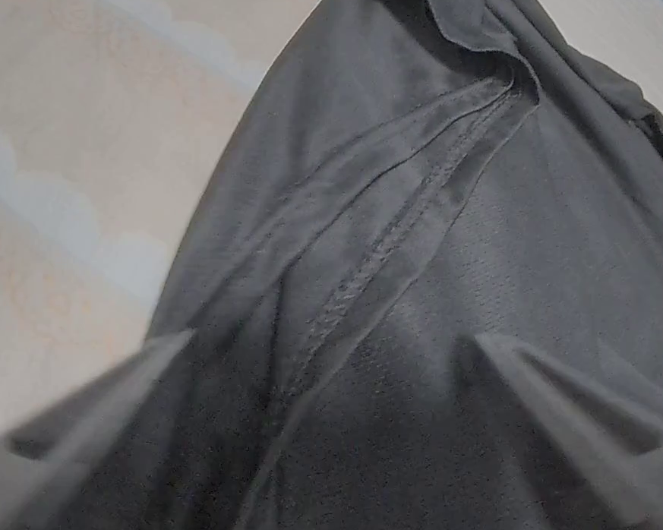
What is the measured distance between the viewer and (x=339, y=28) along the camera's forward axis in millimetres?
142

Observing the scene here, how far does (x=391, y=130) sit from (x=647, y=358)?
0.173 meters

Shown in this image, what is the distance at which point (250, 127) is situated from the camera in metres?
0.117

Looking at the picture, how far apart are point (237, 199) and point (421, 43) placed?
121 mm

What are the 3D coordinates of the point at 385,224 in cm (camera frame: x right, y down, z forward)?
(1.8, -1.3, 13.0)

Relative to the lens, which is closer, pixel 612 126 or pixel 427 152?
pixel 427 152

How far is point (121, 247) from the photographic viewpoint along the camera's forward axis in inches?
3.73

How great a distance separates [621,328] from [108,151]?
0.222 metres

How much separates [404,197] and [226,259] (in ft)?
0.213

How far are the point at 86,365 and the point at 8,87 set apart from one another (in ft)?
0.269

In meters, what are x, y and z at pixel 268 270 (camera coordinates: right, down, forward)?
(-0.017, 0.002, 0.111)

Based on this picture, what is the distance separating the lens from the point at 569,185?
18.8 cm

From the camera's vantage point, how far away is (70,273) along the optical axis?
8.8cm

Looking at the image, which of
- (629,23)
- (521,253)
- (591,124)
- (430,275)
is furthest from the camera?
(629,23)

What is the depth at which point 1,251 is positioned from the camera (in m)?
0.081

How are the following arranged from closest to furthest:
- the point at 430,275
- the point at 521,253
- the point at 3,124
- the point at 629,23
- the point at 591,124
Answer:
1. the point at 3,124
2. the point at 430,275
3. the point at 521,253
4. the point at 591,124
5. the point at 629,23

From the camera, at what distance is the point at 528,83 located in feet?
0.587

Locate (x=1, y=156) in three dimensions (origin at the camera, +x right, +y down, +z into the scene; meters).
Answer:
(-0.089, -0.023, 0.084)

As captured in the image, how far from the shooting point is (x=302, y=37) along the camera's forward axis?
137 millimetres

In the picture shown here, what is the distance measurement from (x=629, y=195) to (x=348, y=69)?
0.625 feet

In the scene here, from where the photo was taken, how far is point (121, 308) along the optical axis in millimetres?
92

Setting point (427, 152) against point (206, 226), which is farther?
point (427, 152)

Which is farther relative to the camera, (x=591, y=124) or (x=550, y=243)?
(x=591, y=124)
